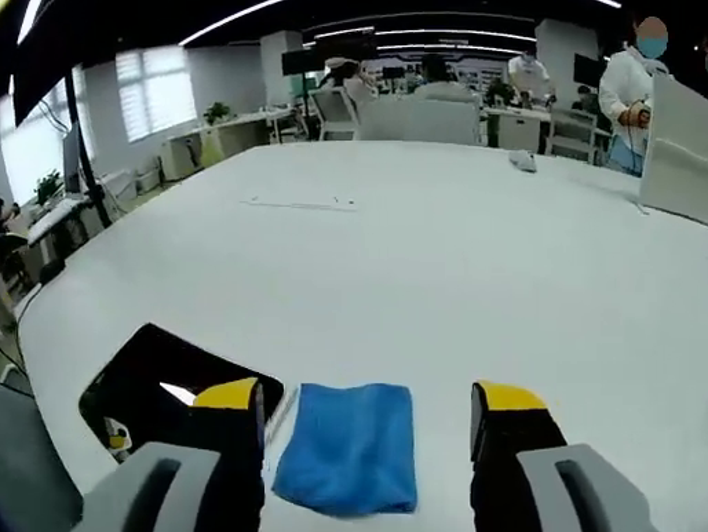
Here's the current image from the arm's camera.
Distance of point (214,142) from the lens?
353 cm
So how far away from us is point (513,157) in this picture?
73 cm
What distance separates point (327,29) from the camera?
469 cm
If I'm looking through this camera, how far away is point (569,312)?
26 cm
